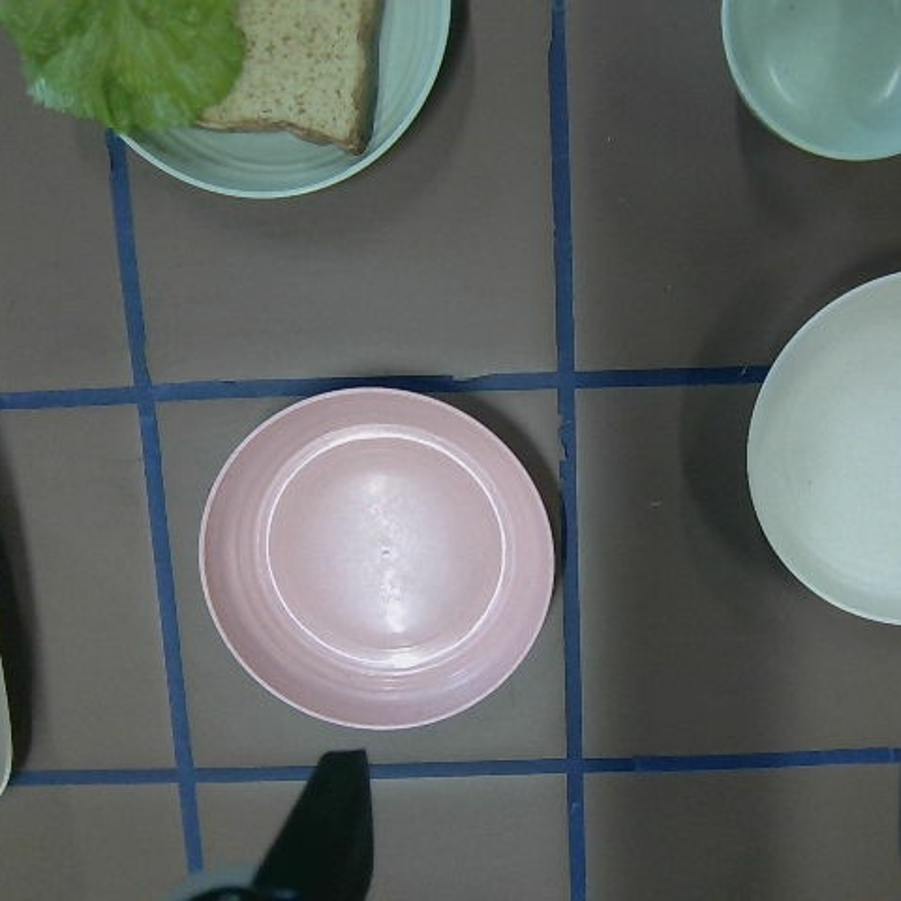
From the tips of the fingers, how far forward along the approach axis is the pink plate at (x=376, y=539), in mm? The pink plate at (x=376, y=539) is 351 millimeters ahead.
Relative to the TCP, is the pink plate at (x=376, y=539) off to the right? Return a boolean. False
